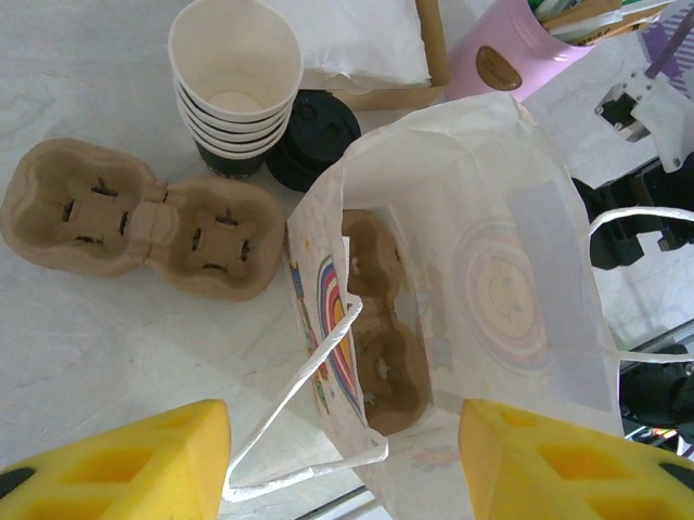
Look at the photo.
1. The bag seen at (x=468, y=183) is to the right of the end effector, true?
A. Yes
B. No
A
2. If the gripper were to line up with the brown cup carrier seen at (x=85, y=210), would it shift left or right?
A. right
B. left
B
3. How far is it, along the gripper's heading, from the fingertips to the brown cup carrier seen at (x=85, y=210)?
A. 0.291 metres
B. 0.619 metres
A
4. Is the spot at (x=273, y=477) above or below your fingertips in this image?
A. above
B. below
B
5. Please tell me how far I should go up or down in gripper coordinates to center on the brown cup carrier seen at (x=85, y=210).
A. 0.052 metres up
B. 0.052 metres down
B
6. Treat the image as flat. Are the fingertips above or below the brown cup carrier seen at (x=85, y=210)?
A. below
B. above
A
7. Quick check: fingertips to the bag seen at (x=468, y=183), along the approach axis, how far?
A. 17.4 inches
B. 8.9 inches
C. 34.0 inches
B
